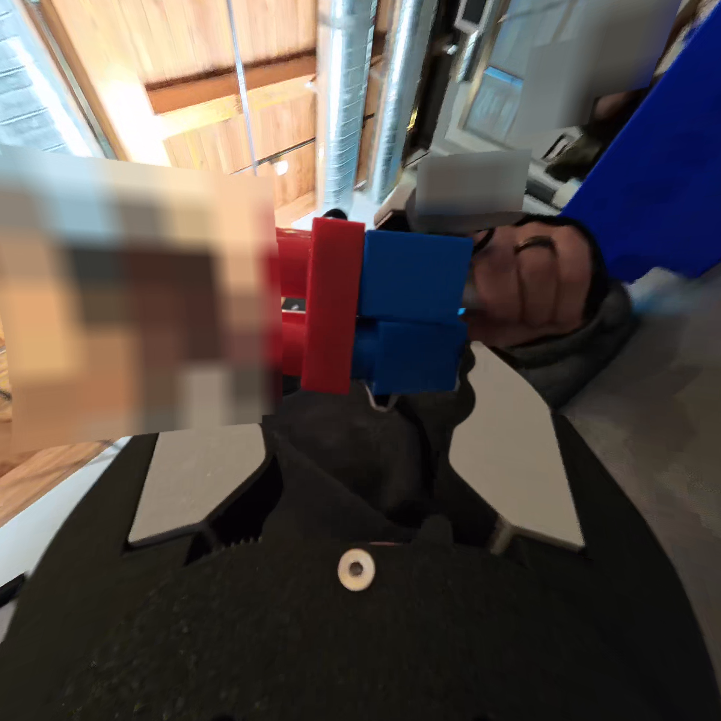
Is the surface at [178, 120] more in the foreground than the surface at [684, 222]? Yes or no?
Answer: no
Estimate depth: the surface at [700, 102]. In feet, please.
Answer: about 0.5 ft
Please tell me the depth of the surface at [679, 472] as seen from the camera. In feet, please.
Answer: about 0.4 ft
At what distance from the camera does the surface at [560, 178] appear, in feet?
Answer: about 6.5 ft
